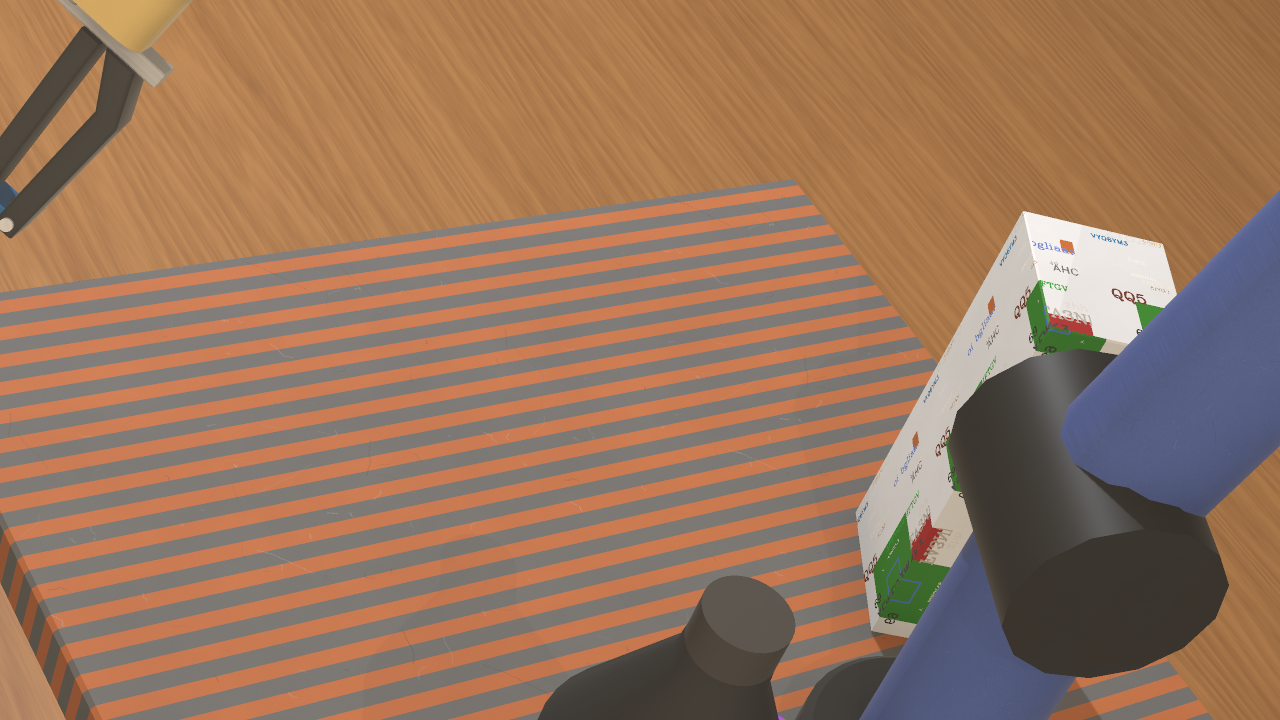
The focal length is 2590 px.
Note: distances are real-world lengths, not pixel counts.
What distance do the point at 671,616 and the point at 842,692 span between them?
9.5 centimetres

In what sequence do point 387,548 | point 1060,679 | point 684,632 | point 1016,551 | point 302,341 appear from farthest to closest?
point 302,341
point 387,548
point 1060,679
point 1016,551
point 684,632

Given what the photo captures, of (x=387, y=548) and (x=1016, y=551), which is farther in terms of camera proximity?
(x=387, y=548)

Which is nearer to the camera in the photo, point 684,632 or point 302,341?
point 684,632

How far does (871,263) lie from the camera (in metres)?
2.68

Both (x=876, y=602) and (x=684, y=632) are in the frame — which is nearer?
(x=684, y=632)

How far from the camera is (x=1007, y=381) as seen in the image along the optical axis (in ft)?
3.42

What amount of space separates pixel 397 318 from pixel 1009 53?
1884mm

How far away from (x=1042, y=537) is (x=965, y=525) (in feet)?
0.66

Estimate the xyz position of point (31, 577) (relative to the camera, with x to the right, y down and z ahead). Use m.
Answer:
(-0.259, 0.093, 1.103)

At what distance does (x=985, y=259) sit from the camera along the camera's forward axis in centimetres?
275.0

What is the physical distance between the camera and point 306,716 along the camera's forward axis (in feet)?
3.60

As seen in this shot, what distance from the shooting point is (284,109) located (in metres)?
2.56

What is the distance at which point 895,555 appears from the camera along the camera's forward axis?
122.9cm

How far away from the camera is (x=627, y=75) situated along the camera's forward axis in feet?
9.12

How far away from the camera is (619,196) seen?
8.617 ft

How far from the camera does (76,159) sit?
82.9 centimetres

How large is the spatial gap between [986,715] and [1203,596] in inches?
4.49

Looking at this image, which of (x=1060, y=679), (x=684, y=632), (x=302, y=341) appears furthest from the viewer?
(x=302, y=341)

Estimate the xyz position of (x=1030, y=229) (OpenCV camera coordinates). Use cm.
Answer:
(17.4, -5.8, 115.4)

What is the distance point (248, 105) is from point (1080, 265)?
1525 mm

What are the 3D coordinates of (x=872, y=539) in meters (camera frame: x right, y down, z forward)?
(0.113, 0.088, 1.264)

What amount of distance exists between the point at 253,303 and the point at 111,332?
0.08 m
